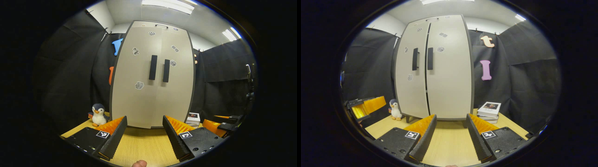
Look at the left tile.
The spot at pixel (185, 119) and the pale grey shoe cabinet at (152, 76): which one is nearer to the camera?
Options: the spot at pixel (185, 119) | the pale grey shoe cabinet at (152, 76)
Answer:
the pale grey shoe cabinet at (152, 76)
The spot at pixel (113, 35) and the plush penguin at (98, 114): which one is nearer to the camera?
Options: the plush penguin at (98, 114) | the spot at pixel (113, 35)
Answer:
the plush penguin at (98, 114)
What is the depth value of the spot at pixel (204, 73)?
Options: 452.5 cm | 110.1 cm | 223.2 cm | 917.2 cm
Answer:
110.1 cm
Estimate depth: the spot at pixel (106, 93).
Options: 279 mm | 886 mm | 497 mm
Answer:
886 mm
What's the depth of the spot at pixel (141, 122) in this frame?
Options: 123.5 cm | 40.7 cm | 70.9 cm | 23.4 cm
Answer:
40.7 cm
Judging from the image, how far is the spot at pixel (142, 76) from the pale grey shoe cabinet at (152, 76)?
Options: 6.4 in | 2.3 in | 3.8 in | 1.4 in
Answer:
2.3 in
